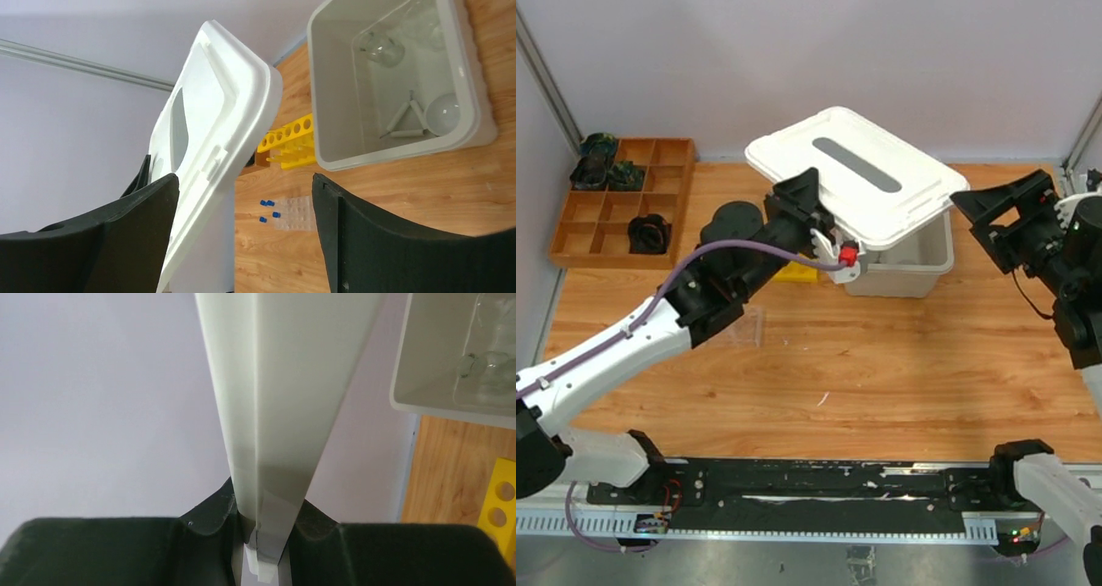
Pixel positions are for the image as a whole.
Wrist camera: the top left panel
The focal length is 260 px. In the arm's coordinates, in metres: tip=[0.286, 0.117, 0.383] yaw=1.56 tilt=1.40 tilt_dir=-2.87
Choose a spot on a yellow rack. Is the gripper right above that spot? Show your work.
Yellow rack: pixel (289, 137)
Spot straight below the gripper: (497, 215)
Offset right in the image ≈ -0.283 m
Offset up in the image ≈ 0.188 m
Image right, in the arm's axes = (cos(yaw), sin(yaw)) = (cos(1.56), sin(1.56)) = (0.011, 1.000)
Image up, in the arm's axes = (-sin(yaw), cos(yaw)) = (-1.000, 0.011)
Move = offset right × image right + offset up × image up = -0.283 × (0.011, 1.000) + 0.188 × (-1.000, 0.011) = (-0.191, -0.281) m
Target = tip + move = (0.286, 0.117) + (-0.191, -0.281) = (0.095, -0.164) m
Distance to move = √((-0.191)² + (-0.281)²) = 0.340 m
Lined up (within 0.02 m)? 0.340 ≥ 0.02, so no
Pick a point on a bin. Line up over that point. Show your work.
Bin: pixel (340, 109)
Spot straight below the gripper: (497, 215)
Offset right in the image ≈ -0.137 m
Offset up in the image ≈ 0.187 m
Image right, in the arm's axes = (cos(yaw), sin(yaw)) = (cos(1.56), sin(1.56)) = (0.011, 1.000)
Image up, in the arm's axes = (-sin(yaw), cos(yaw)) = (-1.000, 0.011)
Move = offset right × image right + offset up × image up = -0.137 × (0.011, 1.000) + 0.187 × (-1.000, 0.011) = (-0.189, -0.135) m
Target = tip + move = (0.286, 0.117) + (-0.189, -0.135) = (0.097, -0.018) m
Distance to move = √((-0.189)² + (-0.135)²) = 0.232 m
Lined up before the move (within 0.02 m)? 0.232 ≥ 0.02, so no
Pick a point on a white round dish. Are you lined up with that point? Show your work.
White round dish: pixel (443, 113)
Spot straight below the gripper: (497, 215)
Offset right in the image ≈ -0.013 m
Offset up in the image ≈ 0.143 m
Image right, in the arm's axes = (cos(yaw), sin(yaw)) = (cos(1.56), sin(1.56)) = (0.011, 1.000)
Image up, in the arm's axes = (-sin(yaw), cos(yaw)) = (-1.000, 0.011)
Move = offset right × image right + offset up × image up = -0.013 × (0.011, 1.000) + 0.143 × (-1.000, 0.011) = (-0.143, -0.011) m
Target = tip + move = (0.286, 0.117) + (-0.143, -0.011) = (0.143, 0.106) m
Distance to move = √((-0.143)² + (-0.011)²) = 0.143 m
Lined up (within 0.02 m)? 0.143 ≥ 0.02, so no
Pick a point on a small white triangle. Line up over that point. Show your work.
Small white triangle: pixel (405, 119)
Spot straight below the gripper: (497, 215)
Offset right in the image ≈ -0.075 m
Offset up in the image ≈ 0.164 m
Image right, in the arm's axes = (cos(yaw), sin(yaw)) = (cos(1.56), sin(1.56)) = (0.011, 1.000)
Image up, in the arm's axes = (-sin(yaw), cos(yaw)) = (-1.000, 0.011)
Move = offset right × image right + offset up × image up = -0.075 × (0.011, 1.000) + 0.164 × (-1.000, 0.011) = (-0.165, -0.073) m
Target = tip + move = (0.286, 0.117) + (-0.165, -0.073) = (0.121, 0.044) m
Distance to move = √((-0.165)² + (-0.073)²) = 0.180 m
Lined up before the move (within 0.02 m)? 0.180 ≥ 0.02, so no
